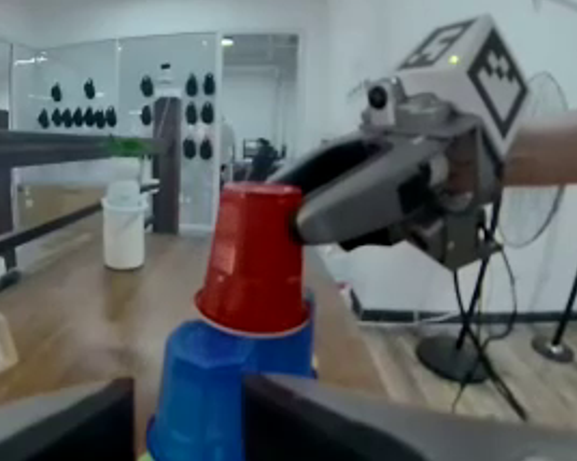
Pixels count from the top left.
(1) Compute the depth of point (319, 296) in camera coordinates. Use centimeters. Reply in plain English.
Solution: Looking through the camera, point (319, 296) is about 61.1 centimeters away.
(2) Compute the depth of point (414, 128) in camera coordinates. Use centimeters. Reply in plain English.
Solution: Looking through the camera, point (414, 128) is about 21.5 centimeters away.
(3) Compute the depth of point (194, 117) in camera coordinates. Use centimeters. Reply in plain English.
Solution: Looking through the camera, point (194, 117) is about 343.1 centimeters away.
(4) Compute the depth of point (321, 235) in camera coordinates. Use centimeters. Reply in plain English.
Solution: Looking through the camera, point (321, 235) is about 18.2 centimeters away.
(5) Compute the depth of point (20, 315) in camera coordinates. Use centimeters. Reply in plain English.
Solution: Looking through the camera, point (20, 315) is about 36.0 centimeters away.
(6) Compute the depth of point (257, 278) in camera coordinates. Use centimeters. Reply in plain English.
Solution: Looking through the camera, point (257, 278) is about 17.2 centimeters away.
